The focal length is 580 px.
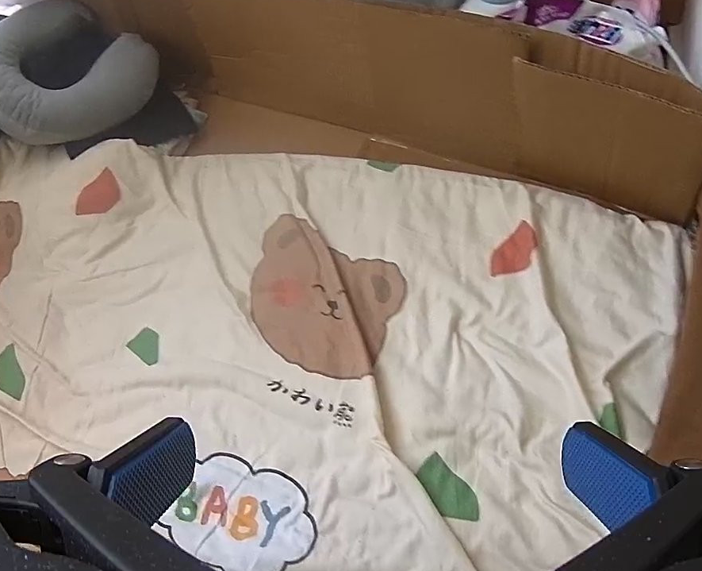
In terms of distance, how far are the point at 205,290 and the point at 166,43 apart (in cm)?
45.0

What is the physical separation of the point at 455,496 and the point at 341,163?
18.07 inches

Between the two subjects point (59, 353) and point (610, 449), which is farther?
point (59, 353)

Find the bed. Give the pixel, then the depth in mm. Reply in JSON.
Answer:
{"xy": [474, 241], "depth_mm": 689}

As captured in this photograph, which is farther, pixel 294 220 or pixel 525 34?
pixel 294 220

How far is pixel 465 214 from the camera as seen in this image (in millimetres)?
711

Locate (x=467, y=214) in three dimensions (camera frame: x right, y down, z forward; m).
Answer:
(0.143, -0.088, 0.710)

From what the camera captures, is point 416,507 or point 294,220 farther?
point 294,220

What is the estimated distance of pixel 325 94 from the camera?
0.816 m

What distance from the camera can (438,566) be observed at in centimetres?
49.8

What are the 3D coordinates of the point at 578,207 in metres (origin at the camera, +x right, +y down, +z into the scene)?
(0.276, -0.095, 0.674)

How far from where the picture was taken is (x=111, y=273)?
74.5cm

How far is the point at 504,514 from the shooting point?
52.1 centimetres

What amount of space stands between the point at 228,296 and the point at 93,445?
244 mm

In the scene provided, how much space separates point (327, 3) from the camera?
677 millimetres

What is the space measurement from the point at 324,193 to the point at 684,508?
0.714m

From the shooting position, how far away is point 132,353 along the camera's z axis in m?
0.683

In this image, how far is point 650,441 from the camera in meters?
0.522
